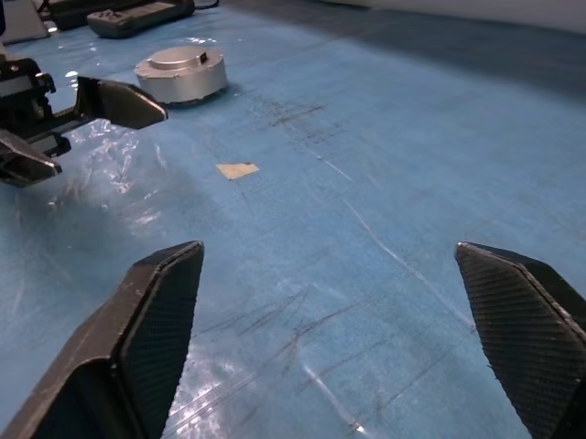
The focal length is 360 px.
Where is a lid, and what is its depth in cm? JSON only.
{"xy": [181, 72], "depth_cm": 35.6}
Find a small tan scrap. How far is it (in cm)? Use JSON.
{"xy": [236, 168], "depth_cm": 27.3}
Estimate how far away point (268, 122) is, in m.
0.327
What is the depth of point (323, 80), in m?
0.388
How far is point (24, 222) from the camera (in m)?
0.249
